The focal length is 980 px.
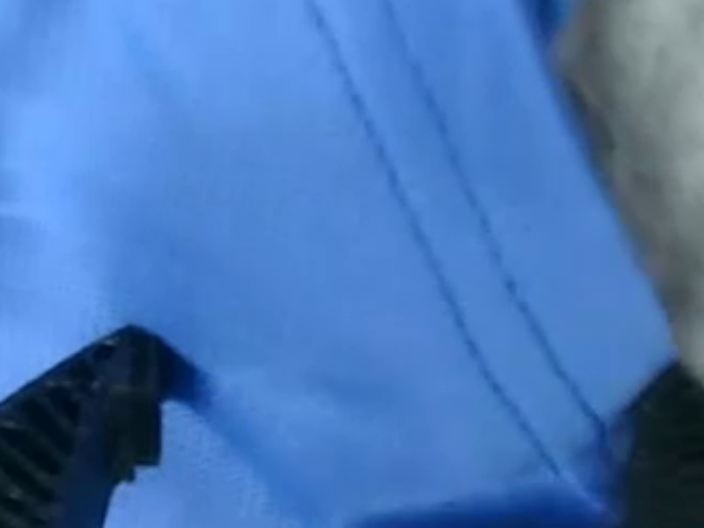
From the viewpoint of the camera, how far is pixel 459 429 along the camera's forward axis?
12.5 centimetres

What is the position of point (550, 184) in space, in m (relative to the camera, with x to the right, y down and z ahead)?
(0.022, -0.009, 0.113)

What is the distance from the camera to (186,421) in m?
0.13

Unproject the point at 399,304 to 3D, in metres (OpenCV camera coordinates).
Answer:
(0.006, 0.005, 0.120)

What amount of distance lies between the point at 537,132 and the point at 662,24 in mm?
17

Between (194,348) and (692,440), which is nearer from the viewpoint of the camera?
(692,440)

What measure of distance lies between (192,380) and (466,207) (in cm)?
4.5

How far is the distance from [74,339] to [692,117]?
0.08 m

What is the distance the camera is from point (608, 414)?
121mm

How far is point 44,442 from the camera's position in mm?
104

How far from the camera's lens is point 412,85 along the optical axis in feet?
0.36

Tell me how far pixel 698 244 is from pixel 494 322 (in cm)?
2.4

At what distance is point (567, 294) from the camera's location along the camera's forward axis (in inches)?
4.59

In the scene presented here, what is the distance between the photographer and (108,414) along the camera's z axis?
116 millimetres

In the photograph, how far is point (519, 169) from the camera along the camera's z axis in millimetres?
112

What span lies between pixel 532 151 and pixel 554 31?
0.043 feet

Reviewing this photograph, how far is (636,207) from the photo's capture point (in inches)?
4.55

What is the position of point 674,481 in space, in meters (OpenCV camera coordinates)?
(0.032, 0.021, 0.103)
